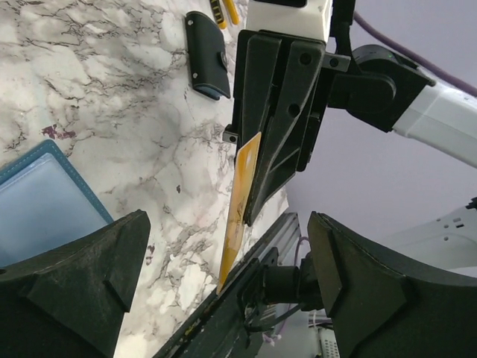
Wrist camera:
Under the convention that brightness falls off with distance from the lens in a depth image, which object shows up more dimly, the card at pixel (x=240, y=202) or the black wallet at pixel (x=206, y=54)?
The black wallet.

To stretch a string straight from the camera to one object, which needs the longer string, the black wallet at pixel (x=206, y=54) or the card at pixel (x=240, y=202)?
The black wallet.

